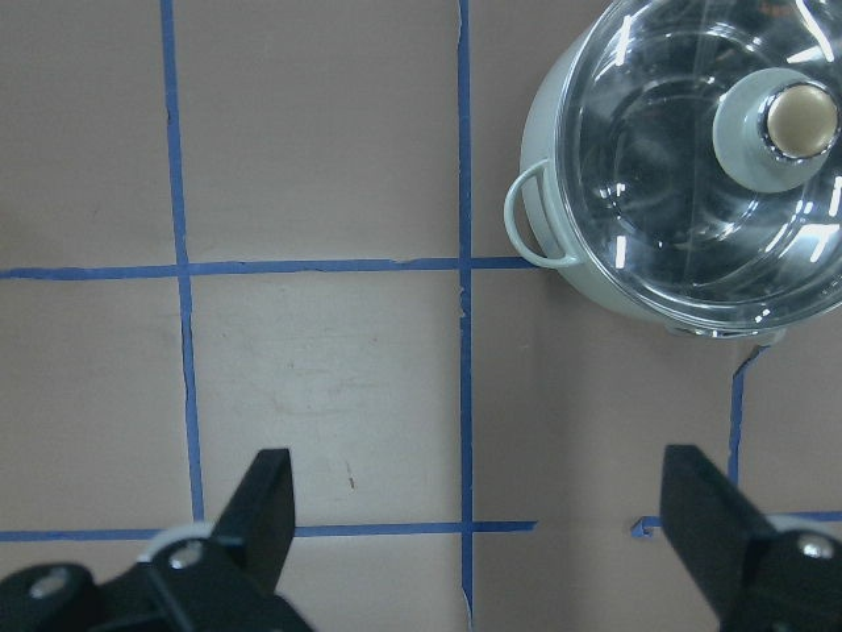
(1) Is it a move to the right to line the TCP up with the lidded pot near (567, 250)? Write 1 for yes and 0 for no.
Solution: 1
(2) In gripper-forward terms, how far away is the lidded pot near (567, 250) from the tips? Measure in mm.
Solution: 262
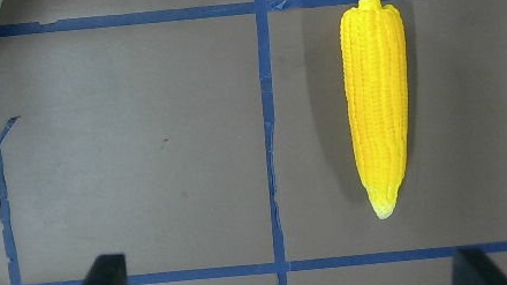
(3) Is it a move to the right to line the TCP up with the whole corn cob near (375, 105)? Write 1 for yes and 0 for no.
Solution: 1
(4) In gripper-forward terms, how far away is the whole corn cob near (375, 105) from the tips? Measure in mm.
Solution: 268
